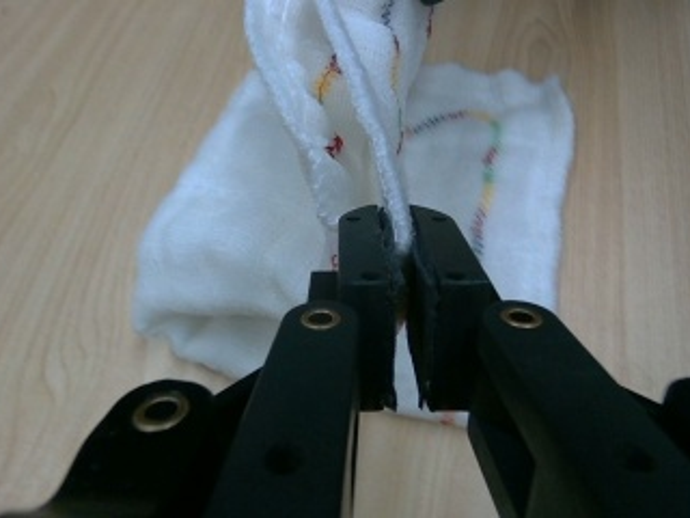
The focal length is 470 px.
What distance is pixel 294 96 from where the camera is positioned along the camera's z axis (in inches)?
4.14

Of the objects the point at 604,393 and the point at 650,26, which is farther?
the point at 650,26

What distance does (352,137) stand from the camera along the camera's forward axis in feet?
0.339

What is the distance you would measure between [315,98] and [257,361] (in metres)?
0.097

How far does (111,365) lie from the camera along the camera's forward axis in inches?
6.80

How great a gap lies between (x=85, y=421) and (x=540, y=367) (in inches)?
6.33

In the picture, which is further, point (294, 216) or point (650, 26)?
point (650, 26)

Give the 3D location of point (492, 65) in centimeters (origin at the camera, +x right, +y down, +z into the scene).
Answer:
(7.0, -9.2, 21.9)

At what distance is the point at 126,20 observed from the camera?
26.3 cm

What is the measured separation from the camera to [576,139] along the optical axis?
0.195 meters

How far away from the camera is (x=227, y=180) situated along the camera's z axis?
7.63 inches

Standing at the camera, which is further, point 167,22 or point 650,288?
point 167,22

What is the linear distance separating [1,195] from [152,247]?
93 mm

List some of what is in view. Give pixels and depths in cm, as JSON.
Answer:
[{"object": "white cloth", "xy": [259, 236], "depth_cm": 17.6}]

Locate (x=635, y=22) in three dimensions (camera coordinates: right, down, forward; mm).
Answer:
(141, -115, 221)

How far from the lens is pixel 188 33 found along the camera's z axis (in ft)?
0.830

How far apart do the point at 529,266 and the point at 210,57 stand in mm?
188

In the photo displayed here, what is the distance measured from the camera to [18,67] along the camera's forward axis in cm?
25.5
